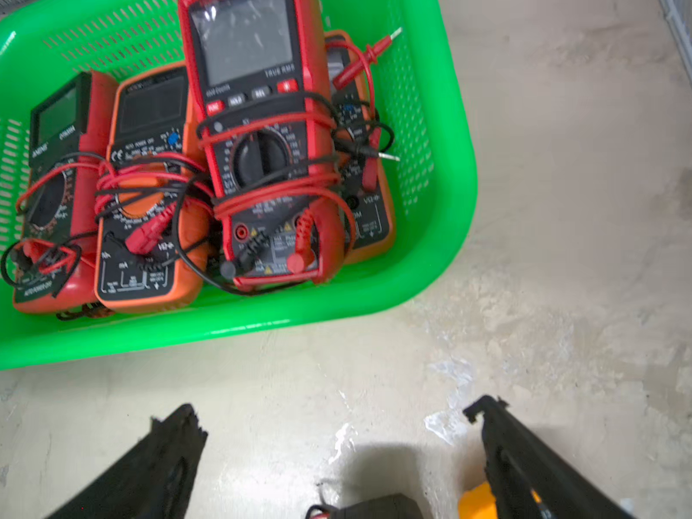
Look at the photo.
In a mirror-image copy of the picture, is the orange multimeter at pixel [368, 197] farther right than the red-and-black multimeter at pixel [255, 55]? -> no
Turn the image a quarter turn anticlockwise: which of the red-and-black multimeter at pixel [255, 55] or the orange multimeter at pixel [368, 197] is then nearer the left-hand edge? -> the red-and-black multimeter
Which sideways error, right or left from the camera's view, does the red-and-black multimeter at pixel [255, 55] have when the gripper is the reference? -> left
After turning this image 90 degrees to the left, is the basket at pixel [56, 38] in the top or bottom half? -> bottom
